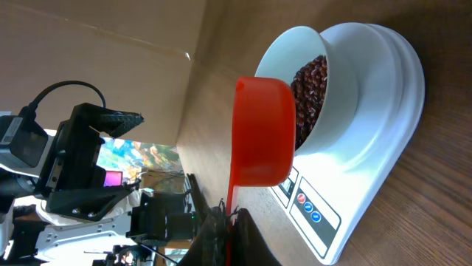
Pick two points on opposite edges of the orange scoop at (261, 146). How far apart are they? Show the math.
Real span ≈ 2.6 cm
Edge pixels: (231, 144), (294, 149)
Span in pixels = √((294 − 231)² + (149 − 144)²) = 63 px
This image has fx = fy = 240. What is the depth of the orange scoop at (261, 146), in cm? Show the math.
Depth = focal length × real span ÷ span in pixels = 240 × 2.6 ÷ 63 = 9.9 cm
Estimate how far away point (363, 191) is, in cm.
19.9
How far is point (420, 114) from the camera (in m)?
0.187
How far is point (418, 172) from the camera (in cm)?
18.3
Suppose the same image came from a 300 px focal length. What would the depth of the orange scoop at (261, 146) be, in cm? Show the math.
Depth = focal length × real span ÷ span in pixels = 300 × 2.6 ÷ 63 = 12.4 cm
